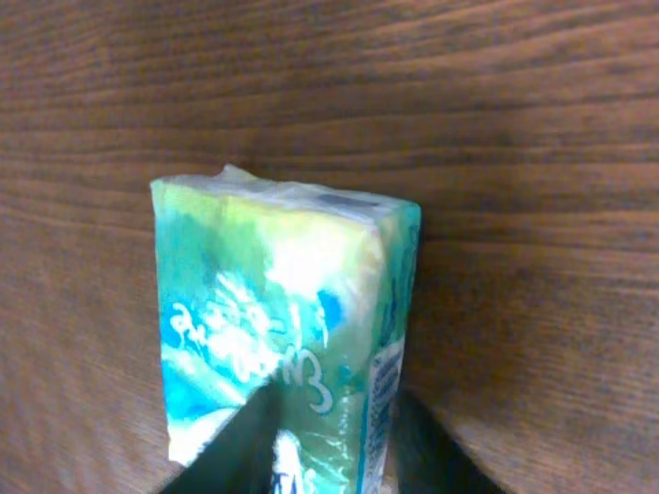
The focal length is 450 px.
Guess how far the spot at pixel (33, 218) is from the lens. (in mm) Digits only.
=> 177
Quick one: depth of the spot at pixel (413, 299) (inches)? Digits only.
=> 3.8
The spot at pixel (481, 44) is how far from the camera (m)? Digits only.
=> 0.081
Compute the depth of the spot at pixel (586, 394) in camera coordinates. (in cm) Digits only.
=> 8.3
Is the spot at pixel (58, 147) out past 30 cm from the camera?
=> nope
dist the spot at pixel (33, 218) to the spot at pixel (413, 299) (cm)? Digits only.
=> 15.9
